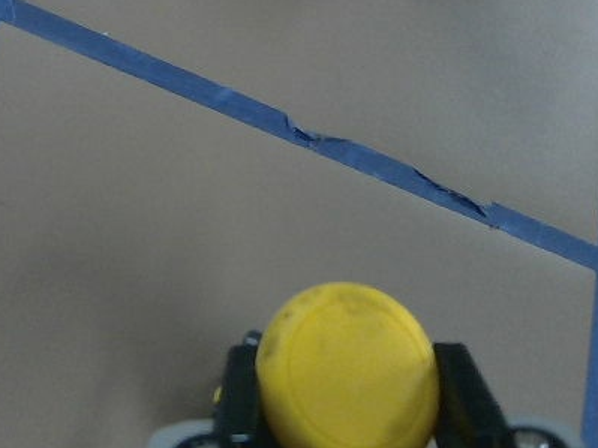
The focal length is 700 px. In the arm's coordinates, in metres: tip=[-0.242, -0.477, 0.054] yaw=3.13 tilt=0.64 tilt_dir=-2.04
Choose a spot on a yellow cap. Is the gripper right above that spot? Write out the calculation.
Yellow cap: pixel (346, 373)
Spot straight below the gripper: (346, 388)
Error right in the picture ≈ -0.007 m
Error up in the picture ≈ 0.001 m
Picture right, in the arm's axes = (cos(yaw), sin(yaw)) = (cos(3.13), sin(3.13)) = (-1.000, 0.012)
Picture up, in the arm's axes = (-sin(yaw), cos(yaw)) = (-0.012, -1.000)
Move = error right × picture right + error up × picture up = -0.007 × (-1.000, 0.012) + 0.001 × (-0.012, -1.000) = (0.007, -0.001) m
Target = tip + move = (-0.242, -0.477) + (0.007, -0.001) = (-0.235, -0.478) m
Distance to move = √(0.007² + (-0.001)²) = 0.007 m
Lined up (within 0.02 m)? 0.007 < 0.02, so yes
